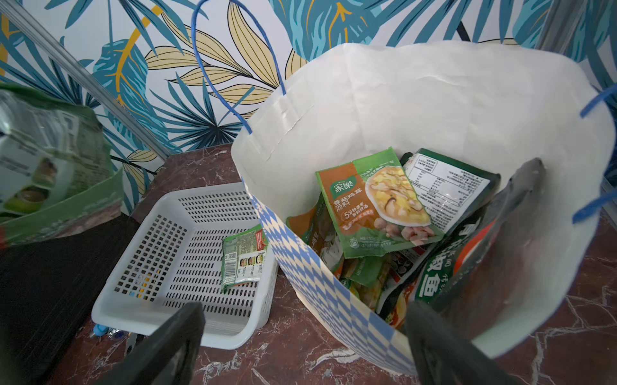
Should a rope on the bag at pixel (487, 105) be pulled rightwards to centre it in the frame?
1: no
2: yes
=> 1
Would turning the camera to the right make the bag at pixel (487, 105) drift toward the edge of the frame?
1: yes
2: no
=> 2
